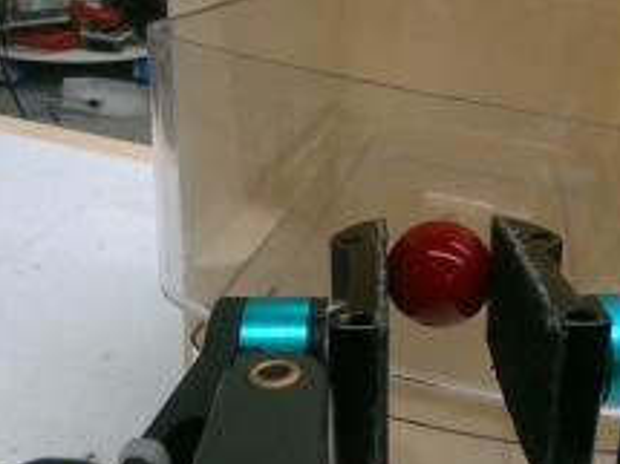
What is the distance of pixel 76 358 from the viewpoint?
0.279 m

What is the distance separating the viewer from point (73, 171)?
44.7cm

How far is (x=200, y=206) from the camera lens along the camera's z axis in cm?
15.1

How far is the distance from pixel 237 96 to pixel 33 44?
2.941 meters

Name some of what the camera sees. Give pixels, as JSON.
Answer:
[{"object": "clear drawer", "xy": [240, 151]}]

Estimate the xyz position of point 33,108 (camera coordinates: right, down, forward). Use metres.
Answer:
(-1.031, -0.465, 2.483)

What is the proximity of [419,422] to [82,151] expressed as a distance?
39.9cm

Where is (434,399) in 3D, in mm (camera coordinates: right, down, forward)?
(29, 39, 144)

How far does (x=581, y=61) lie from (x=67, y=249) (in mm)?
278

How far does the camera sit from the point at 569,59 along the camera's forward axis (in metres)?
0.247

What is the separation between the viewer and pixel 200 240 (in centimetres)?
15.5

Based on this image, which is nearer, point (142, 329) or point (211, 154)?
point (211, 154)

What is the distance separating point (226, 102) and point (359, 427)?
8.2 cm

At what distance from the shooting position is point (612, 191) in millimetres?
118

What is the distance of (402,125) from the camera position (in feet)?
0.406

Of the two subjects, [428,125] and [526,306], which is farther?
[428,125]

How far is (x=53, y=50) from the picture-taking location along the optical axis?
2721mm

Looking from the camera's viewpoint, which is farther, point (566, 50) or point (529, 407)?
point (566, 50)
